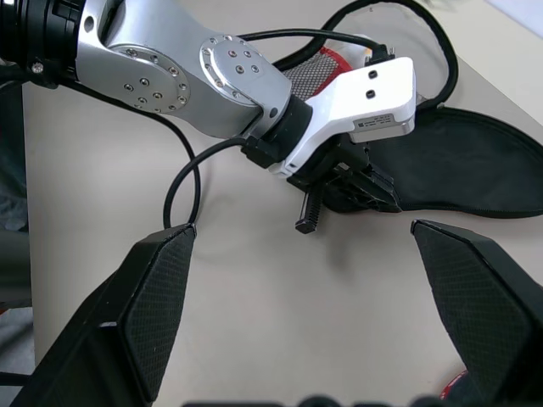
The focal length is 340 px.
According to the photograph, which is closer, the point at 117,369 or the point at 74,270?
the point at 117,369

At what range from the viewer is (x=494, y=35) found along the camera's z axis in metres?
0.530

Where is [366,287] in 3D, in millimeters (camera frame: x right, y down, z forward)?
(82, 70, 277)

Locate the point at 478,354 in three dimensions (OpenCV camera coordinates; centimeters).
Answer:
(4.6, 3.4, 7.3)

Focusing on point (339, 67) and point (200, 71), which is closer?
point (200, 71)

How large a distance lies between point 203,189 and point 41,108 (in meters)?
0.206

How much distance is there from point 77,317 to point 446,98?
44.8cm

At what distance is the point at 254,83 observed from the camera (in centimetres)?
20.9

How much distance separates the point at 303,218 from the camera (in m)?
0.253

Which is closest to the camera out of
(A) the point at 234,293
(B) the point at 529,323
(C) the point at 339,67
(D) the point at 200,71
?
(B) the point at 529,323

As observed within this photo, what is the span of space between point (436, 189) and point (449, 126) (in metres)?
0.099

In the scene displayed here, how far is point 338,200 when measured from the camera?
0.299 meters

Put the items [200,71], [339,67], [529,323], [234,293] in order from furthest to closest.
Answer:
[339,67]
[234,293]
[200,71]
[529,323]

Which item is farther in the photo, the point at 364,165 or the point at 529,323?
the point at 364,165

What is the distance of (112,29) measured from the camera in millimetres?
176

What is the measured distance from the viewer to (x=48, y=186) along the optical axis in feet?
0.996

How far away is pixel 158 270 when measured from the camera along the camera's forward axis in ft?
0.239

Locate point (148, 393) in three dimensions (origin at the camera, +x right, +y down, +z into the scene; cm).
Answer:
(-2.4, 3.8, 6.6)

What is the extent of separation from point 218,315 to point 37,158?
0.235 m

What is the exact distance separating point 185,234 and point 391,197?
21.6cm

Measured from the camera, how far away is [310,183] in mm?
265

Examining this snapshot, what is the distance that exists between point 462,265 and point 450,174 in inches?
12.22

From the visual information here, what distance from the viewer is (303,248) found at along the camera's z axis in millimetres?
290
